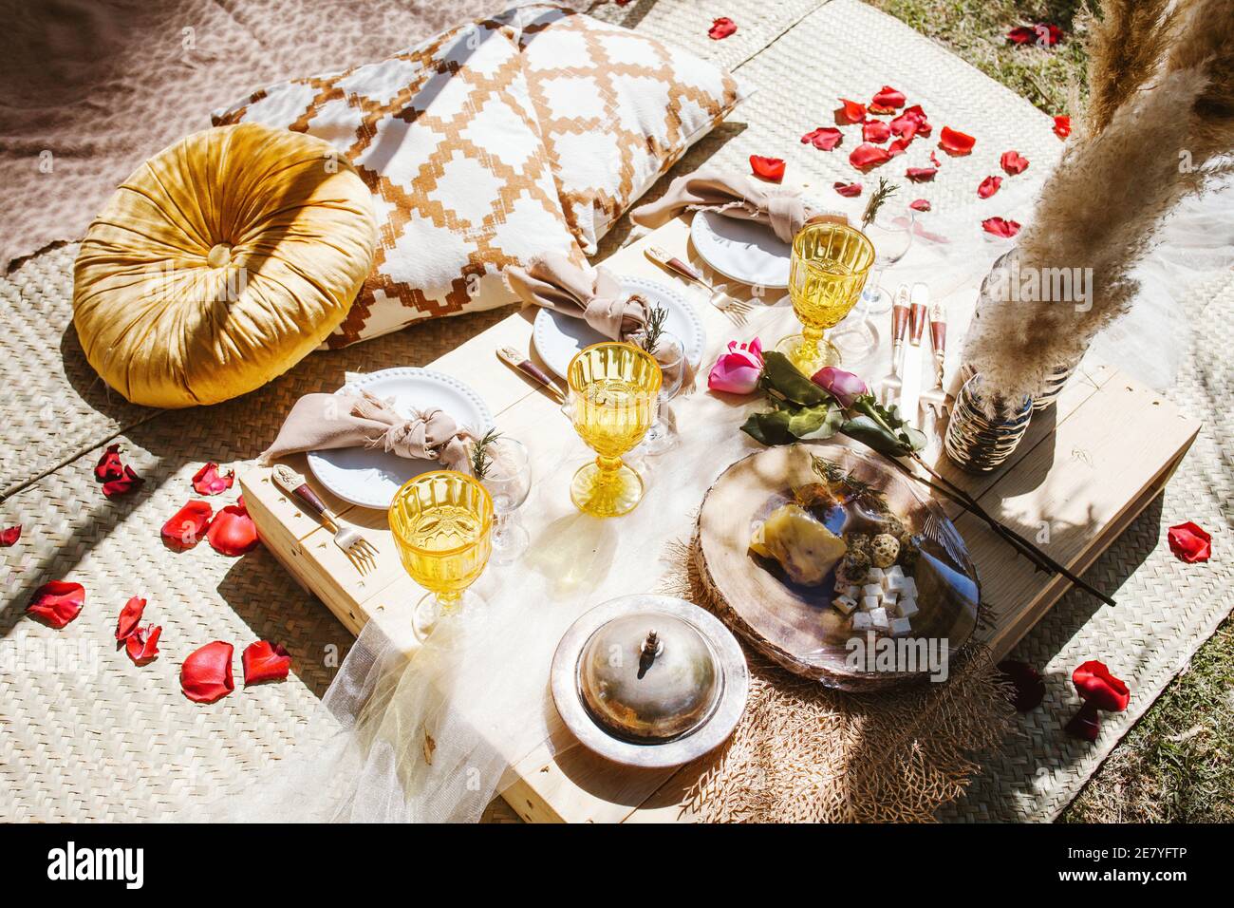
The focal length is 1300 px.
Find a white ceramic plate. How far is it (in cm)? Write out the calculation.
Pixel: (383, 466)
Edge pixels: (331, 491), (459, 381)
Size in the image = sqrt((459 - 331)^2 + (491 - 381)^2) = 169 px
Real size: about 16.9 cm
Distance = focal length * real size / size in the image = 1300 * 16.9 / 169 = 130.0 cm
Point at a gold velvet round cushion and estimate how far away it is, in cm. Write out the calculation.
Pixel: (221, 264)
Edge pixels: (90, 364), (349, 165)
Size in the image = sqrt((349 - 90)^2 + (364 - 165)^2) = 327 px
Real size: about 38.9 cm
Distance = focal length * real size / size in the image = 1300 * 38.9 / 327 = 154.6 cm
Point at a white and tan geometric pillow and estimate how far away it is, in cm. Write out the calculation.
Pixel: (433, 171)
Edge pixels: (396, 54), (480, 309)
Size in the image = sqrt((480 - 396)^2 + (309 - 54)^2) = 268 px
Real size: about 34.1 cm
Distance = focal length * real size / size in the image = 1300 * 34.1 / 268 = 165.4 cm
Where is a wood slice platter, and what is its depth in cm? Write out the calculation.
Pixel: (810, 609)
Edge pixels: (699, 516), (970, 632)
Size in the image = sqrt((970 - 699)^2 + (632 - 516)^2) = 295 px
Real size: about 27.0 cm
Distance = focal length * real size / size in the image = 1300 * 27.0 / 295 = 119.0 cm
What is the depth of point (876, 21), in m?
2.151
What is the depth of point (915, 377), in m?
1.393
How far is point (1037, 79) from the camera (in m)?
2.142
